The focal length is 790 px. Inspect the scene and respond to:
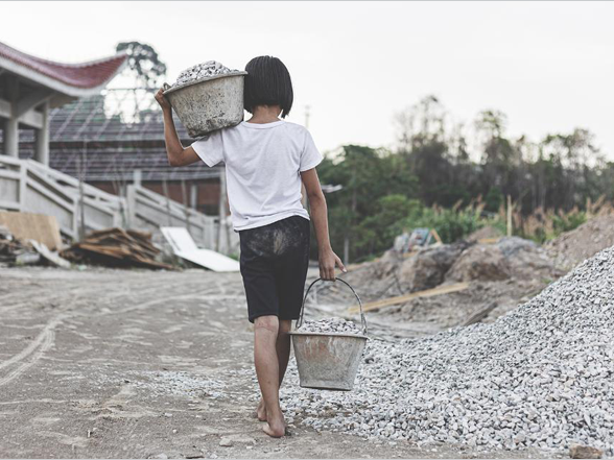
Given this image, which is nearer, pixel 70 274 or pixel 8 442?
pixel 8 442

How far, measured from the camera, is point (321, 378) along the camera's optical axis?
149 inches

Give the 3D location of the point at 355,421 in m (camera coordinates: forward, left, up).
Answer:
(3.84, -0.23, -0.93)

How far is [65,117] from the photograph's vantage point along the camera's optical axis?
34.7 metres

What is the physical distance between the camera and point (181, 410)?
13.3ft

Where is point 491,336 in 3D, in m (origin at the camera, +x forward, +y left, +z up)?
(5.40, -1.24, -0.72)

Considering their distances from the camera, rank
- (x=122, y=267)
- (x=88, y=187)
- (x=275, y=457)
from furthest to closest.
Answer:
(x=88, y=187)
(x=122, y=267)
(x=275, y=457)

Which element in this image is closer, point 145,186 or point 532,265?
point 532,265

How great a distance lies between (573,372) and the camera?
4009 mm

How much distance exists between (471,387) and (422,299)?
20.6ft

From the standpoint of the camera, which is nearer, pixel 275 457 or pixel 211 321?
pixel 275 457

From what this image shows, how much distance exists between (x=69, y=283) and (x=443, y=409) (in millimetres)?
8815

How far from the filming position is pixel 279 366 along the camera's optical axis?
383 centimetres

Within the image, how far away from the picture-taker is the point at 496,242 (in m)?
13.5

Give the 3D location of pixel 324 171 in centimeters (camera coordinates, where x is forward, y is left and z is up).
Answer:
(4067, -88, 299)

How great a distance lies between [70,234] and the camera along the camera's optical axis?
767 inches

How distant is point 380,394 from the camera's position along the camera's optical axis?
453cm

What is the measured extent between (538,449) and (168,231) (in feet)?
66.0

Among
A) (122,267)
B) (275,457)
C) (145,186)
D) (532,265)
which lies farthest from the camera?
(145,186)

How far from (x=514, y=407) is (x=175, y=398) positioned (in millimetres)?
1795

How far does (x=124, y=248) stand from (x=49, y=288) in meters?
6.64

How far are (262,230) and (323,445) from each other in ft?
3.24

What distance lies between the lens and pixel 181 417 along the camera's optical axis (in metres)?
3.89
